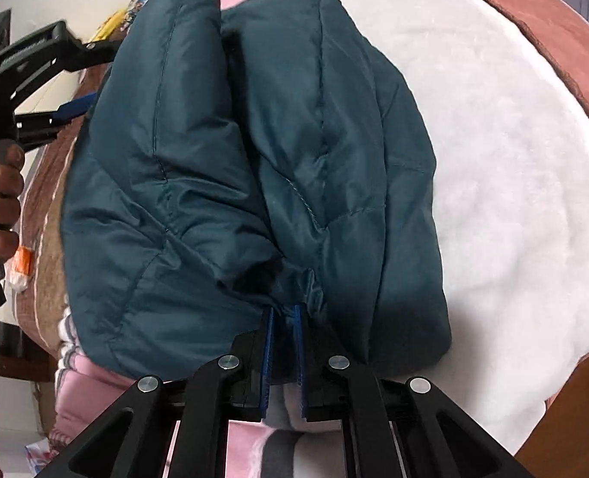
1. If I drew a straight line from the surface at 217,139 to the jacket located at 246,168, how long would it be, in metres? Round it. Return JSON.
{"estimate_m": 0.02}
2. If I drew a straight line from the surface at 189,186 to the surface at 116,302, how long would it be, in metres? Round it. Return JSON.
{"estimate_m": 0.08}
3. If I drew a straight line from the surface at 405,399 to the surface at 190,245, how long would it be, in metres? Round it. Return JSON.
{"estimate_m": 0.10}
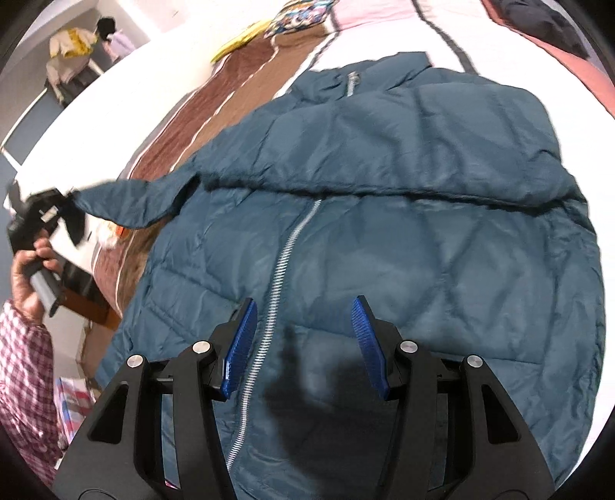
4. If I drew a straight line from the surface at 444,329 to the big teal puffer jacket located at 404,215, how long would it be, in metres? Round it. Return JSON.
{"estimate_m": 0.08}
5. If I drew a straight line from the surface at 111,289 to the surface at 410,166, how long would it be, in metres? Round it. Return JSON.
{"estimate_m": 0.60}
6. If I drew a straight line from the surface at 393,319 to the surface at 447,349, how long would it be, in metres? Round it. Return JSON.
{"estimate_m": 0.04}
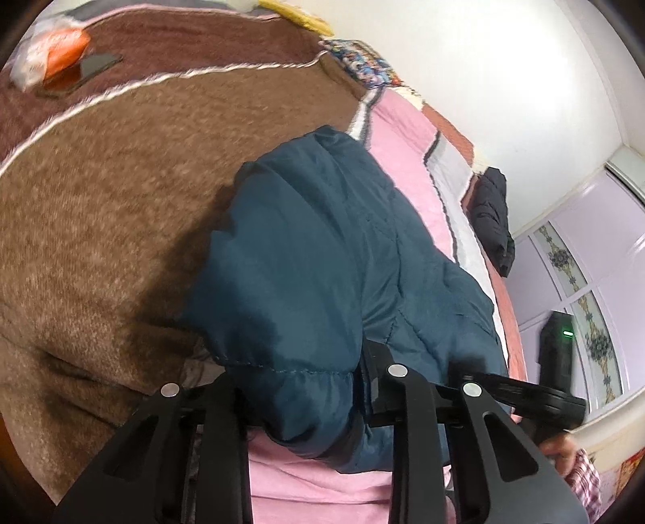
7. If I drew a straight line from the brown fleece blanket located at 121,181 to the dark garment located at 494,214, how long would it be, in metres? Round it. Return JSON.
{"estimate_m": 1.38}
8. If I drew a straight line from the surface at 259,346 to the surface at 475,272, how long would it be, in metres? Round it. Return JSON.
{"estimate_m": 0.72}
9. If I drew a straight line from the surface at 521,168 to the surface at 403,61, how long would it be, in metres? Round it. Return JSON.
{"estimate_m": 1.15}
